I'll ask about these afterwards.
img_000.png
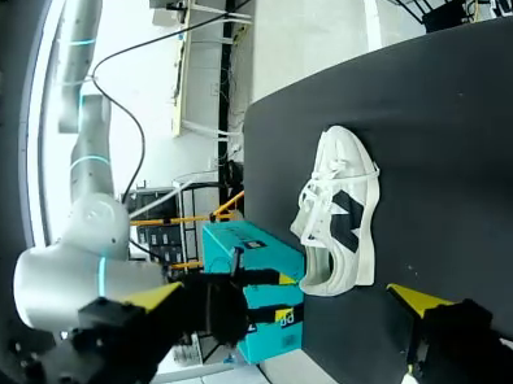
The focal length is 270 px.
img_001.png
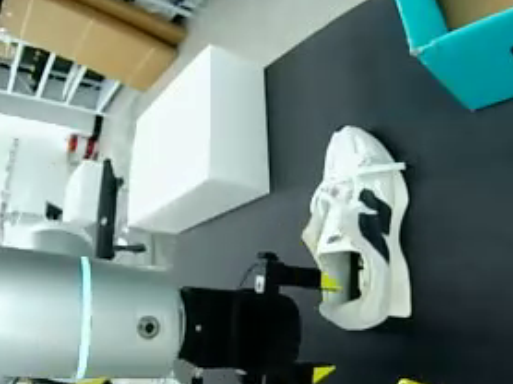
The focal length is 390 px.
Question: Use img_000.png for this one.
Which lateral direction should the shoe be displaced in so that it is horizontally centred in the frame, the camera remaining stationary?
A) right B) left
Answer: B)

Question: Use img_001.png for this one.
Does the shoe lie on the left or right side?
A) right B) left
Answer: A)

